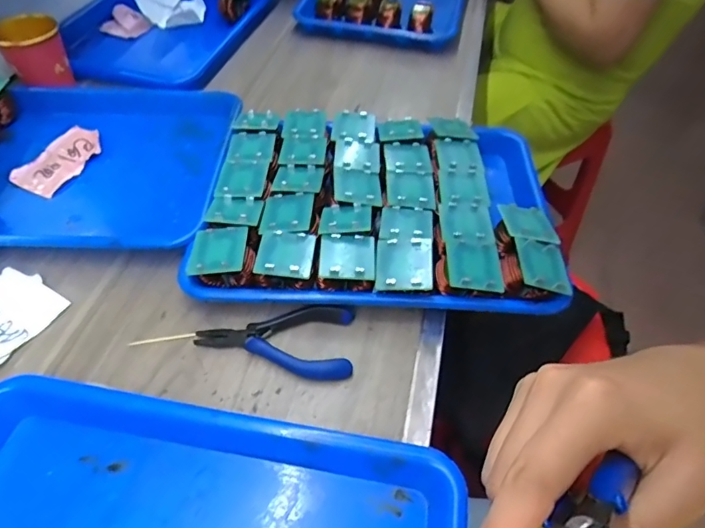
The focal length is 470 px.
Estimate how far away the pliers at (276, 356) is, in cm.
38.0
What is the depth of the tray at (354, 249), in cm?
45.1
